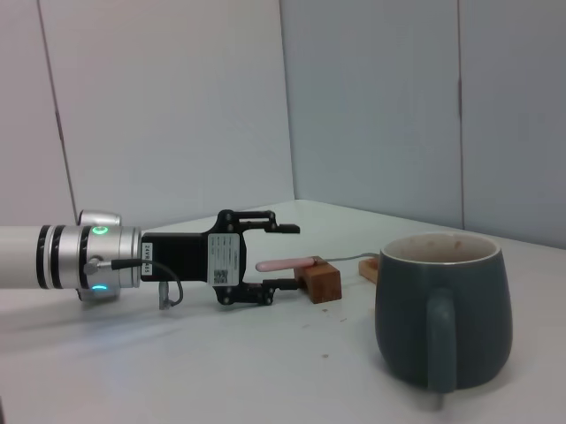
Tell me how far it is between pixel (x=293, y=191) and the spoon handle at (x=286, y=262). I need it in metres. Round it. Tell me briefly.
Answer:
A string stretched from pixel (x=293, y=191) to the spoon handle at (x=286, y=262) would measure 0.54 m.
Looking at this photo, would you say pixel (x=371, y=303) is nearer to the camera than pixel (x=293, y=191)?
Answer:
yes
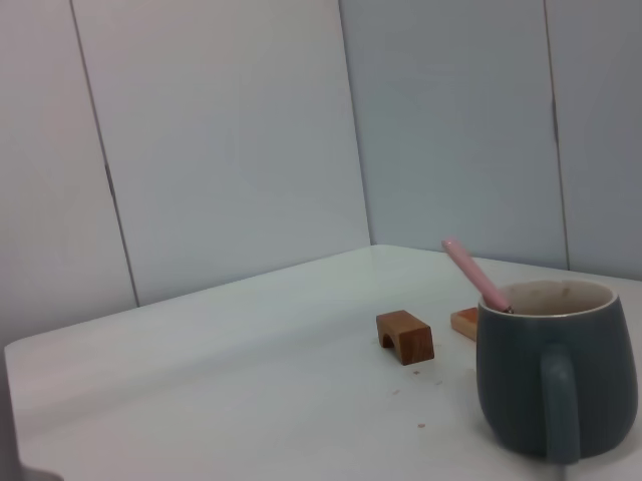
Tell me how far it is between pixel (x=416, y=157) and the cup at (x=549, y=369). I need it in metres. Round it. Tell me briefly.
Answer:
A string stretched from pixel (x=416, y=157) to the cup at (x=549, y=369) would measure 0.64 m.
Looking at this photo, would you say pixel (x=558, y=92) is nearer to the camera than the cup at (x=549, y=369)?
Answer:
no
